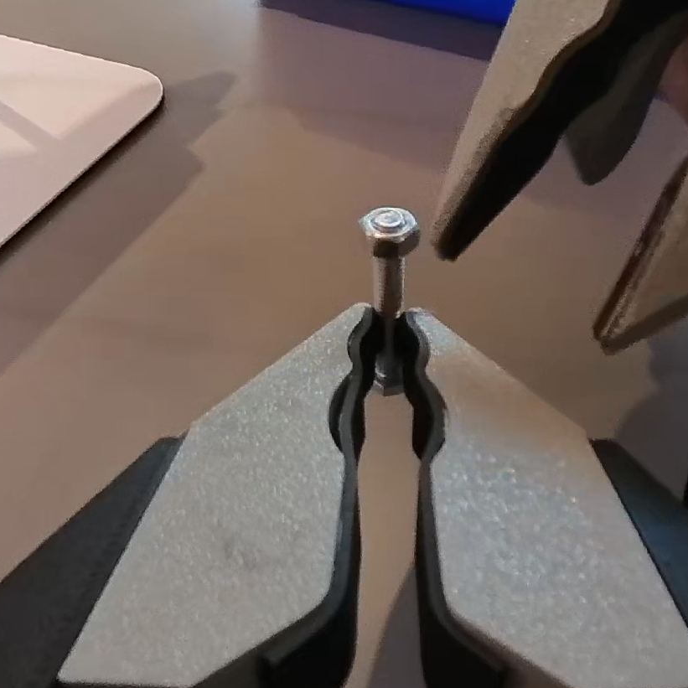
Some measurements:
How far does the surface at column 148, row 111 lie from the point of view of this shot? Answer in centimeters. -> 33.9 cm
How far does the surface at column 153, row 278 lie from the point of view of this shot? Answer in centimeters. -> 27.0 cm
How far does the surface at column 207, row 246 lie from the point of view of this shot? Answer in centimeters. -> 27.9 cm
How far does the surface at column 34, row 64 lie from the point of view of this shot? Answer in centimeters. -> 37.3 cm
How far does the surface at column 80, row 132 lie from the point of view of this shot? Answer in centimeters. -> 33.0 cm
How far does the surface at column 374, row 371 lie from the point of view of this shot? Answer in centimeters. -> 13.0 cm
